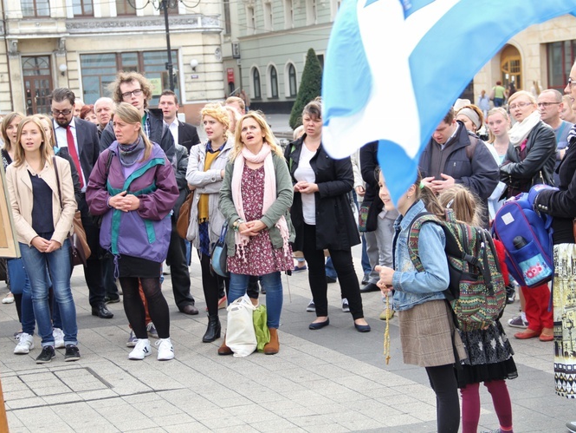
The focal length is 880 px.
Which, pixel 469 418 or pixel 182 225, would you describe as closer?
pixel 469 418

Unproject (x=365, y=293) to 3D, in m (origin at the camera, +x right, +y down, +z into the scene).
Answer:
(0.85, 0.84, 9.60)

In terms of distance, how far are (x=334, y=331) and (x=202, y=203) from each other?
1.67 meters

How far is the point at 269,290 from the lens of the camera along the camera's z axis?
7.41 meters

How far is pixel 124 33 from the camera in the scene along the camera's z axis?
49428 millimetres

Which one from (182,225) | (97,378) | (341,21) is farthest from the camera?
(182,225)

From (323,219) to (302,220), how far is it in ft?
0.73

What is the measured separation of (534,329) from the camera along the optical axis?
7545 millimetres

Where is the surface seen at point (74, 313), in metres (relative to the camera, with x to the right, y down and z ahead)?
(-1.81, 0.82, 7.43)

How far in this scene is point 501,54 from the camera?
45.7 m

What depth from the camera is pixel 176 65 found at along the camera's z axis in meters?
51.0

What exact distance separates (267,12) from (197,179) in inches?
2206

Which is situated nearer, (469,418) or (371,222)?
(469,418)

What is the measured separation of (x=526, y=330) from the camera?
7.73m

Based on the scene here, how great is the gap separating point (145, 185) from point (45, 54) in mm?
44460

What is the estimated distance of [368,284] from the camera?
9.75 m

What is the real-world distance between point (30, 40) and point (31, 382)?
44663mm

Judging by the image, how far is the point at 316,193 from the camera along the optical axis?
7.95m

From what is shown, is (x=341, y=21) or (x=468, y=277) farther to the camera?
(x=468, y=277)

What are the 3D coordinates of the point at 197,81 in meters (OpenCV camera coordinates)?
(-5.25, -7.80, 50.79)

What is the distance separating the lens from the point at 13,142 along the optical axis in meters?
8.18

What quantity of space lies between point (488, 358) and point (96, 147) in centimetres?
525

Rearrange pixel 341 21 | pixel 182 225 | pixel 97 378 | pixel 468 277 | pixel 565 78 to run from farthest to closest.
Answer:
pixel 565 78
pixel 182 225
pixel 97 378
pixel 468 277
pixel 341 21
